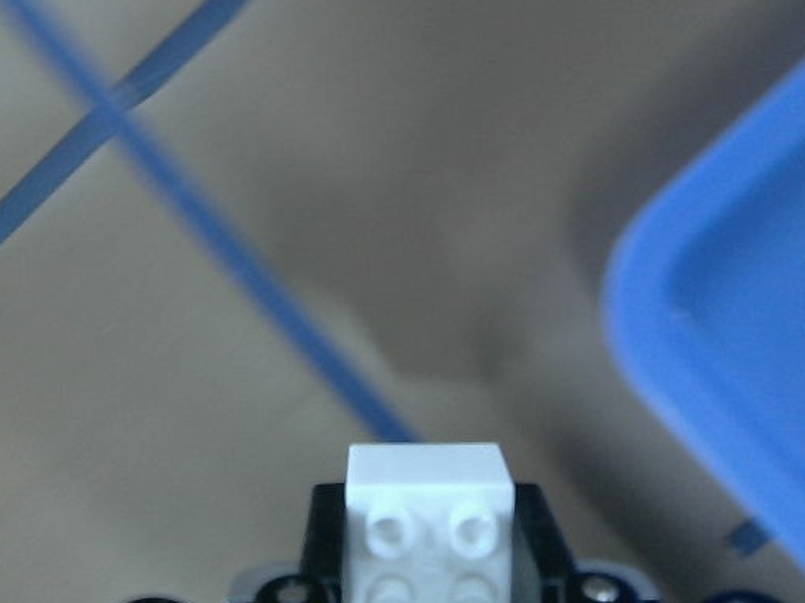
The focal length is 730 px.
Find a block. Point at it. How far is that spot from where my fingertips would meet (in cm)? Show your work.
Where the fingertips would meet: pixel (433, 520), depth ≈ 16.0 cm
Block: pixel (430, 507), depth ≈ 13.6 cm
Forward = object depth - fingertip depth = 13.6 - 16.0 = -2.4 cm
Right of the fingertips ≈ -0.2 cm
Down from the fingertips ≈ -1.1 cm
Distance = √(forward² + right² + down²) = √((-2.4)² + (-0.2)² + (-1.1)²) = 2.6 cm
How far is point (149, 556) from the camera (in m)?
0.241
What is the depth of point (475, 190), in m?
0.218
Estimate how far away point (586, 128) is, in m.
0.214
